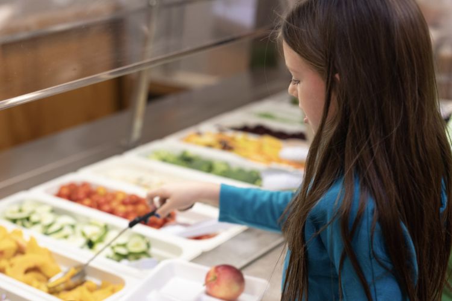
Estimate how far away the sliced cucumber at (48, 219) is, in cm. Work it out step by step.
Endpoints: (41, 219), (55, 219)
True span ≈ 2.8 cm
Apparent span = 55 - 41 = 14 px
Focal length ≈ 1010 px
Depth = focal length * true span / apparent span = 1010 * 2.8 / 14 = 202.0 cm
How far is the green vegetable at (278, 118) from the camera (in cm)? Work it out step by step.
Endpoints: (256, 113), (302, 122)
True span ≈ 13.5 cm
Apparent span = sqrt((302 - 256)^2 + (122 - 113)^2) = 47 px
Depth = focal length * true span / apparent span = 1010 * 13.5 / 47 = 290.1 cm
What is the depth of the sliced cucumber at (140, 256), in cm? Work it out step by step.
Endpoints: (127, 257), (150, 255)
True span ≈ 4.6 cm
Apparent span = sqrt((150 - 127)^2 + (257 - 255)^2) = 23 px
Depth = focal length * true span / apparent span = 1010 * 4.6 / 23 = 202.0 cm
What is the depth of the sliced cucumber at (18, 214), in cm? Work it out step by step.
Endpoints: (4, 214), (29, 214)
True span ≈ 5.2 cm
Apparent span = 29 - 4 = 25 px
Depth = focal length * true span / apparent span = 1010 * 5.2 / 25 = 210.1 cm
